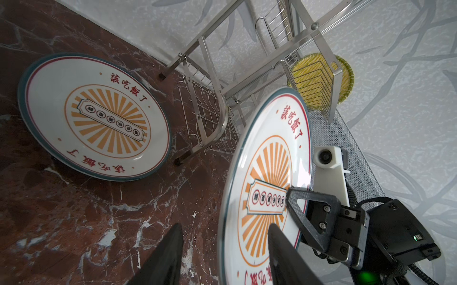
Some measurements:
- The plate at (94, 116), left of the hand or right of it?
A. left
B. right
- A
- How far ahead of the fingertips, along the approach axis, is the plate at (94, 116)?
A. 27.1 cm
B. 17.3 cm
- B
